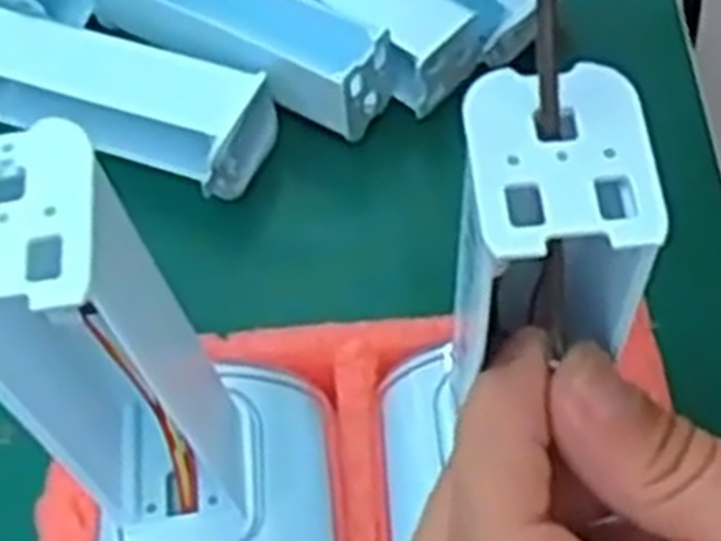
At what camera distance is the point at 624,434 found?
19.7cm

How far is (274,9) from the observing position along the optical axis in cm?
39.8

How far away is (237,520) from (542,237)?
4.28 inches

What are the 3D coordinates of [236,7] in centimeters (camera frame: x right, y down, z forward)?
(-4.0, -8.4, 40.6)

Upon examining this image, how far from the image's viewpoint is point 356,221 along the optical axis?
0.387 meters

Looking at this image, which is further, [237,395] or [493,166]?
[237,395]

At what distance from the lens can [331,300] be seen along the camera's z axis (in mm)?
379

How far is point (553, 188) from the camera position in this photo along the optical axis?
0.578 feet

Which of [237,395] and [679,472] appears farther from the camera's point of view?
[237,395]

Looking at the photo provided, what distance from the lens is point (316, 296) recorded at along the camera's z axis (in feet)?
1.244

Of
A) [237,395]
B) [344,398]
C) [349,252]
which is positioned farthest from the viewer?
[349,252]

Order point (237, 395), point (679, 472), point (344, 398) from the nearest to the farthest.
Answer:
point (679, 472), point (237, 395), point (344, 398)

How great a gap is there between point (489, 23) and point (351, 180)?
0.211ft

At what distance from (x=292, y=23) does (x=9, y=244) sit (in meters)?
0.232

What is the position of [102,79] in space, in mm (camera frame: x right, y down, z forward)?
(-78, -58, 386)

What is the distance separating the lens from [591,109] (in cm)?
18.3

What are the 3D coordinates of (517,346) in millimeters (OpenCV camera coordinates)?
(26, 12, 203)

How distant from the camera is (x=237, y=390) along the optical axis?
0.271 m

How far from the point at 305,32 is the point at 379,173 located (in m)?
0.049

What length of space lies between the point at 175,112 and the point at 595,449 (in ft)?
0.702

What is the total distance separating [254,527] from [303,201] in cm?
15.5

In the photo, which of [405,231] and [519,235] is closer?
[519,235]

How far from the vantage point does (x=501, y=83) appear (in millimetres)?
187
